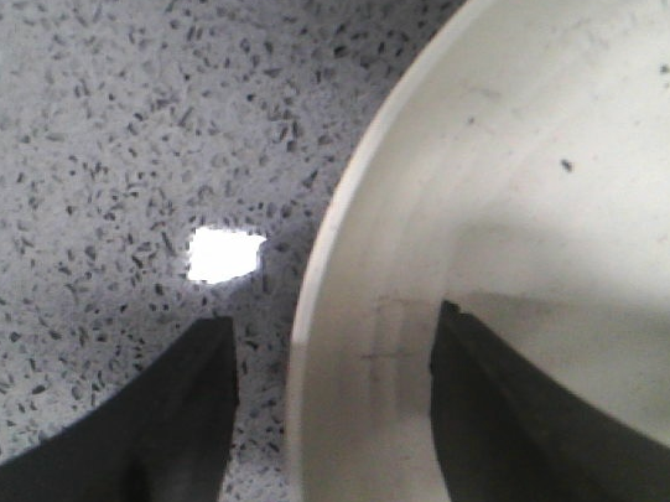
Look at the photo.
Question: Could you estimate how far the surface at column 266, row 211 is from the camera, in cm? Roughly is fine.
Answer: 13

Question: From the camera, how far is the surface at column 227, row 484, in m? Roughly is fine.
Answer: 0.14

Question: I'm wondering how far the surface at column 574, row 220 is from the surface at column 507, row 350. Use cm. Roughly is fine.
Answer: 4

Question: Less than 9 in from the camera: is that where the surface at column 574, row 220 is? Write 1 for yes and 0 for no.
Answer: 1

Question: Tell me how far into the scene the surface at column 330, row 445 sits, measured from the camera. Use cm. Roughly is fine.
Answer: 12

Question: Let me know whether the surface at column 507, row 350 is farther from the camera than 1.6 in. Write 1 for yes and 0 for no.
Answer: 1

